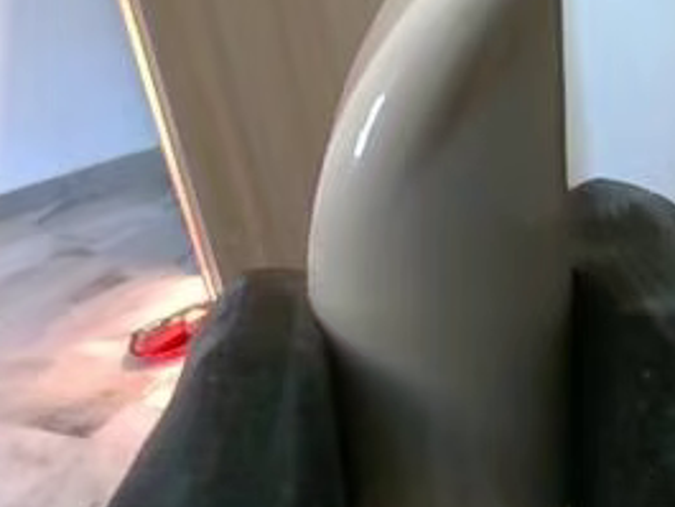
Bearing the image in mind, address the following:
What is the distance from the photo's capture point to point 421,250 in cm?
7.3

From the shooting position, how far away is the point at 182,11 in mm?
1107

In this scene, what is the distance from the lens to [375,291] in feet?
0.251

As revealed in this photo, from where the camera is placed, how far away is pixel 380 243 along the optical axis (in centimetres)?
7.4

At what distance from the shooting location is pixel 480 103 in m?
0.068

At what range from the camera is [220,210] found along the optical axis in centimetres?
119.3

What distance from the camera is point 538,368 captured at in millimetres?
79

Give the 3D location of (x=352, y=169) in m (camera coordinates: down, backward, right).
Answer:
(-0.006, -0.073, 0.001)

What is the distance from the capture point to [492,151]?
0.230 feet

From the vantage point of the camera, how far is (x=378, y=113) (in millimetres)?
70

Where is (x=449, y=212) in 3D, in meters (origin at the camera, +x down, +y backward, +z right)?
(-0.003, -0.072, 0.008)
